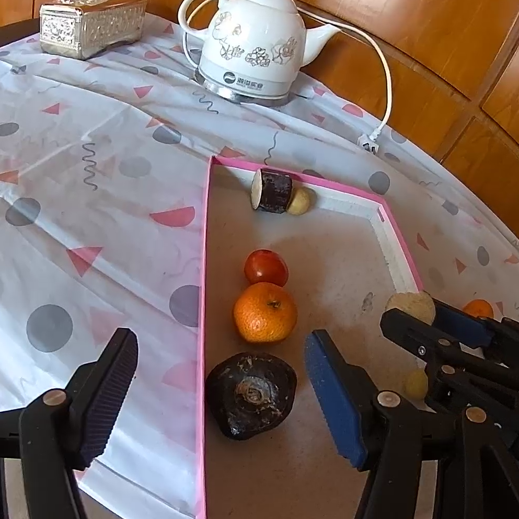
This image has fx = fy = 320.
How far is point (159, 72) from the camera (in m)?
0.431
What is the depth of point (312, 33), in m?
0.376
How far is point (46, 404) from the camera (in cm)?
6.6
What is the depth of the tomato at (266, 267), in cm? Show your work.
Physical span ≈ 3.0 cm
Edge pixels: (244, 265), (287, 269)
Span in the image = √((287 - 244)² + (269 - 265)²) = 43 px
Distance from the camera = focal length · physical span / span in the image = 320 · 3.0 / 43 = 22.3 cm
